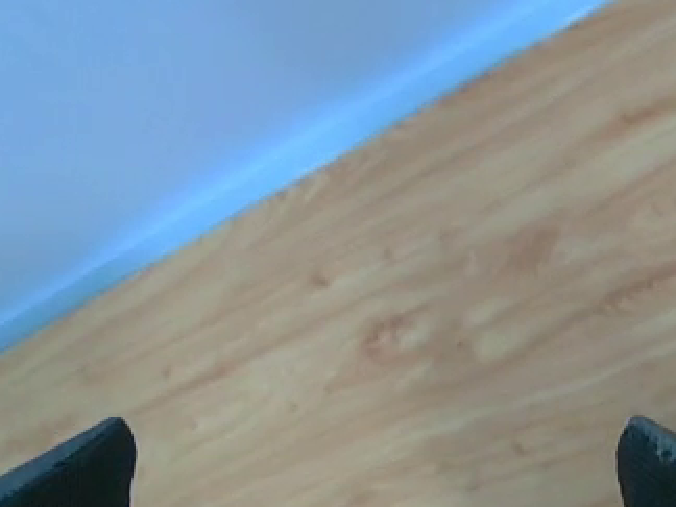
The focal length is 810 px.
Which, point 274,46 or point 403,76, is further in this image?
point 403,76

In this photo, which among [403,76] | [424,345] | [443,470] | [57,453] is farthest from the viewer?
[403,76]

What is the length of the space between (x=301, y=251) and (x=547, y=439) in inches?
9.31

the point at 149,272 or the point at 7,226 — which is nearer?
the point at 7,226

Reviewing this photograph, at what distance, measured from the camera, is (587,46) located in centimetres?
56.0

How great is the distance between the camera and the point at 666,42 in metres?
0.533

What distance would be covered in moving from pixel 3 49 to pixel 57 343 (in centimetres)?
29.0

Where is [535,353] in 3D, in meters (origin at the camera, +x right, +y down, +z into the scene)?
(0.126, 0.064, 0.506)

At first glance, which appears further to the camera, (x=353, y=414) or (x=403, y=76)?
(x=403, y=76)

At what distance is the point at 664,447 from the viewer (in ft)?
0.413

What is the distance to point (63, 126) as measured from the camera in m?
0.570

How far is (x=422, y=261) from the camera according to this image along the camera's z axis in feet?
1.856

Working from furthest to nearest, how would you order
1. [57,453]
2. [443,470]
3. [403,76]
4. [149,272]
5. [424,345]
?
[149,272] > [403,76] > [424,345] > [443,470] > [57,453]

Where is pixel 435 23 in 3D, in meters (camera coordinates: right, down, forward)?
(0.068, -0.159, 0.576)

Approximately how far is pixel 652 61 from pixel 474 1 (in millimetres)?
127

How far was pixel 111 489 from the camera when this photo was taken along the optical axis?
0.446ft

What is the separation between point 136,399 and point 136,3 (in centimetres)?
30.6

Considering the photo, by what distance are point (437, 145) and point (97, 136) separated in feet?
0.789

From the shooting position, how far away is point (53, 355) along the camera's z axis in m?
0.709

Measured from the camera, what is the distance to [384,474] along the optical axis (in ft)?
1.731

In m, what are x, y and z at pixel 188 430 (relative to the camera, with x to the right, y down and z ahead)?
(-0.113, 0.136, 0.615)

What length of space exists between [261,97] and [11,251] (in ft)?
0.817

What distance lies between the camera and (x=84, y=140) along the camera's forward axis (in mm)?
587
